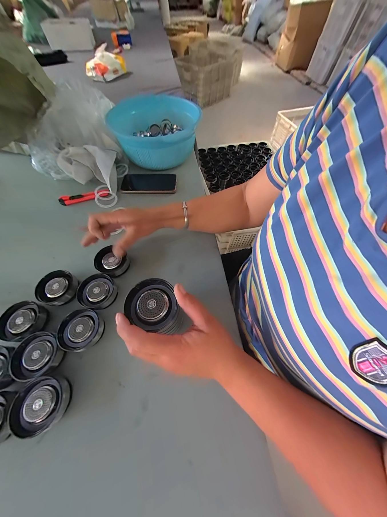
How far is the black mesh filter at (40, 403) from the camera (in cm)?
25.1
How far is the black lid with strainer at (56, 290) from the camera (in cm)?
33.5
